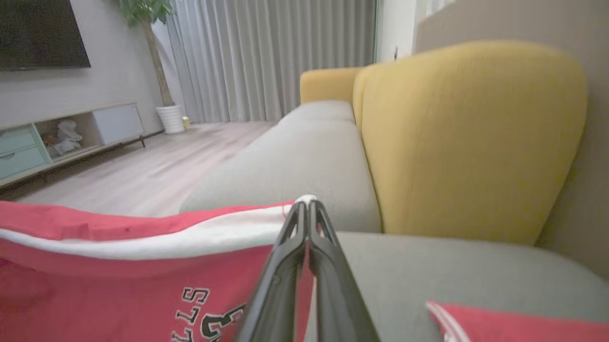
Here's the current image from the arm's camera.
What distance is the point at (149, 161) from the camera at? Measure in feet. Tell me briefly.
7.2 feet or so.
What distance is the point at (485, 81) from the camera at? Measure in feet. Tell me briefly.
1.2 feet or so.
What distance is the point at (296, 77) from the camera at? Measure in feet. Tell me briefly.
11.5 feet or so.
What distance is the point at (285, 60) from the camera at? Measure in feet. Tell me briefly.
11.3 feet or so.
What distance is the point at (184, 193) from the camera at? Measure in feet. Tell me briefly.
4.9 feet or so.
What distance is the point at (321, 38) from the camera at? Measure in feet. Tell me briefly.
10.7 feet or so.
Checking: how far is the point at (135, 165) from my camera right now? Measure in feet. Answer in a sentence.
The depth is 6.9 feet.
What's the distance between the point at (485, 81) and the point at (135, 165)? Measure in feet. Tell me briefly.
Straight line: 8.3 feet.
